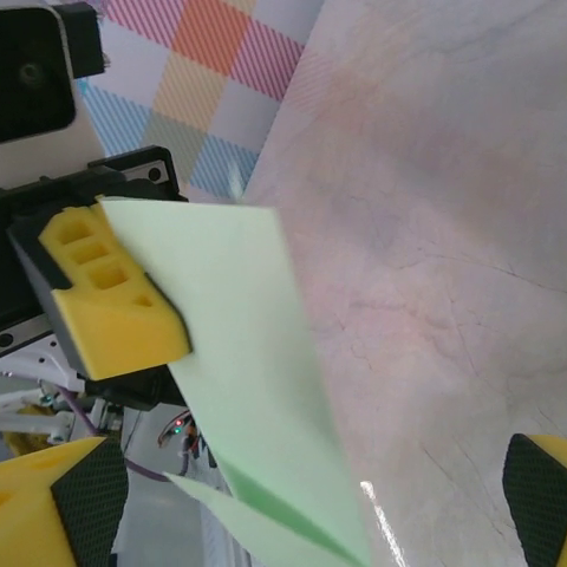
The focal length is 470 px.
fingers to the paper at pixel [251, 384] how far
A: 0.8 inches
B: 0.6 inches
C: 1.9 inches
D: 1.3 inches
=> D
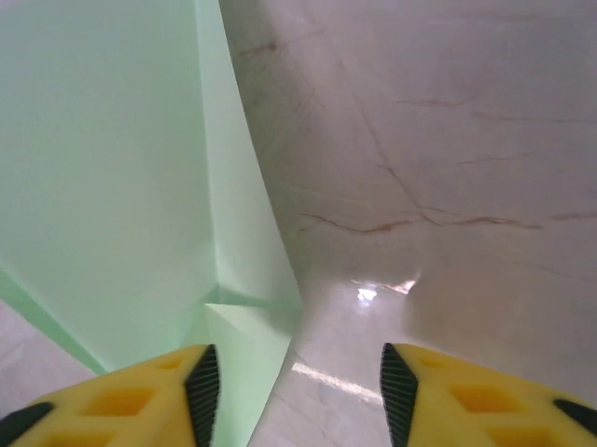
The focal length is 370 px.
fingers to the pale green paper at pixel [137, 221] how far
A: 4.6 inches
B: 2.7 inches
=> B
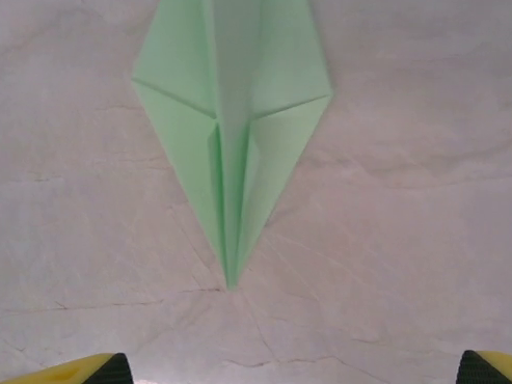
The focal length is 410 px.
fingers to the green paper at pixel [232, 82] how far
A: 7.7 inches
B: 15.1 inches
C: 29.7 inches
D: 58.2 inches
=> A
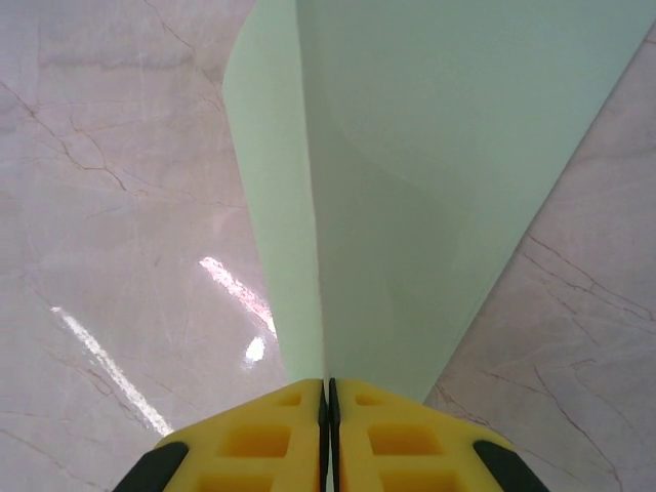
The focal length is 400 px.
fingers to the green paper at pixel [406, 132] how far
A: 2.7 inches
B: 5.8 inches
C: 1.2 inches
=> A
